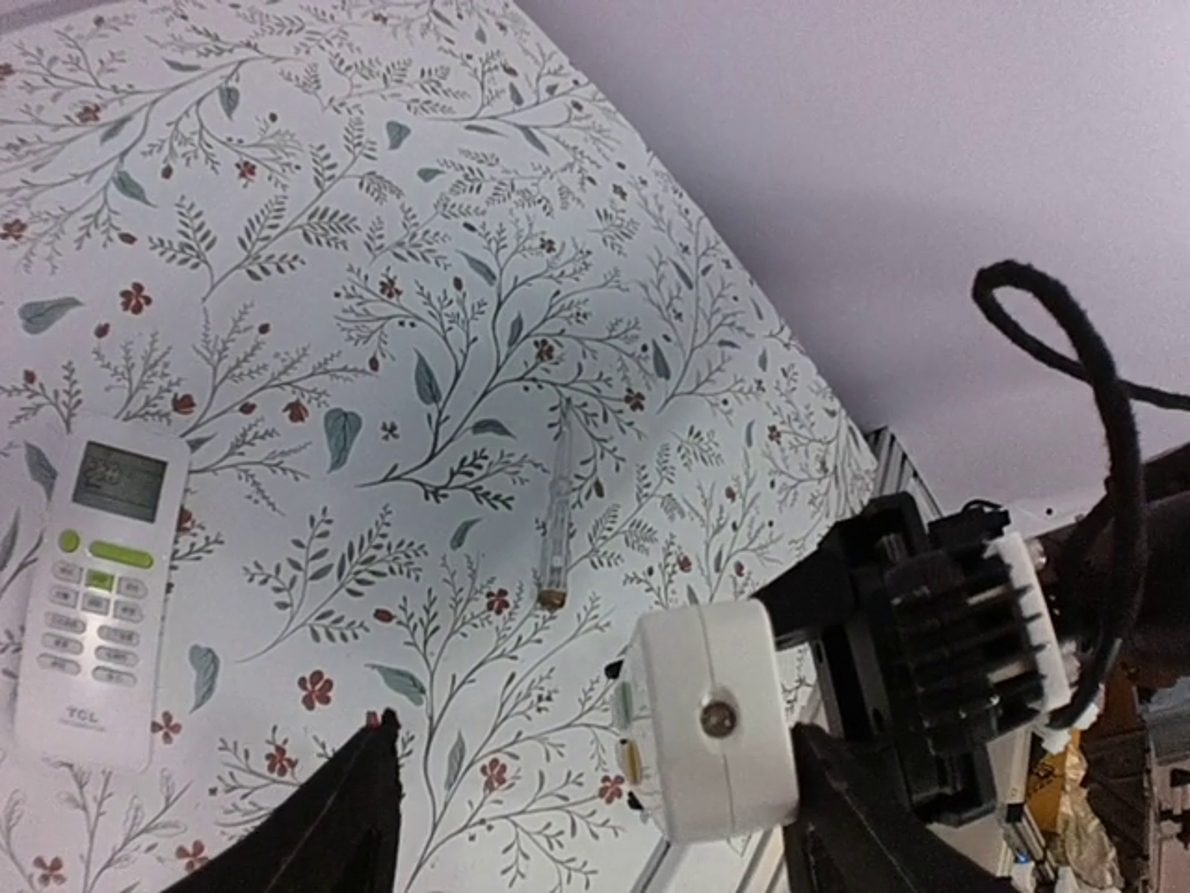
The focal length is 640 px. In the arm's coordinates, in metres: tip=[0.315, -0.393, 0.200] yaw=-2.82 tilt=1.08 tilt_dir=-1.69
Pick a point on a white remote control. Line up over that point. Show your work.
White remote control: pixel (97, 599)
Going straight down, the gripper lands at: (591, 759)
Offset right in the image ~ -0.095 m
Offset up in the image ~ 0.034 m
Image right, in the arm's axes = (cos(yaw), sin(yaw)) = (cos(-2.82), sin(-2.82)) = (-0.949, -0.316)
Image up, in the arm's axes = (-sin(yaw), cos(yaw)) = (0.316, -0.949)
Move = offset right * image right + offset up * image up = -0.095 * (-0.949, -0.316) + 0.034 * (0.316, -0.949) = (0.101, -0.002) m
Goal = tip + move = (0.315, -0.393) + (0.101, -0.002) = (0.416, -0.395) m
Length of the move = sqrt(0.101**2 + (-0.002)**2) = 0.101 m
Lined up before moving (within 0.02 m)? 0.101 >= 0.02, so no
